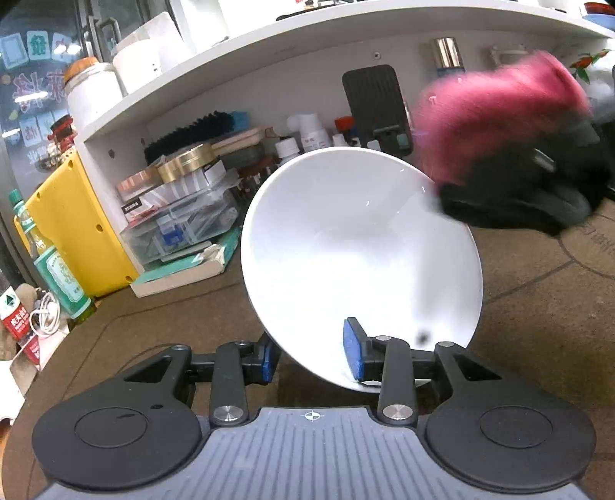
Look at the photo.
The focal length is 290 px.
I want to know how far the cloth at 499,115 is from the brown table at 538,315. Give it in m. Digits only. 0.130
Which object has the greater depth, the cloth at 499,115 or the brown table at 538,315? brown table
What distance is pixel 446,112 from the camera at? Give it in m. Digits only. 0.088
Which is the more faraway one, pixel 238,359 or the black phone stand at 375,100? black phone stand at 375,100
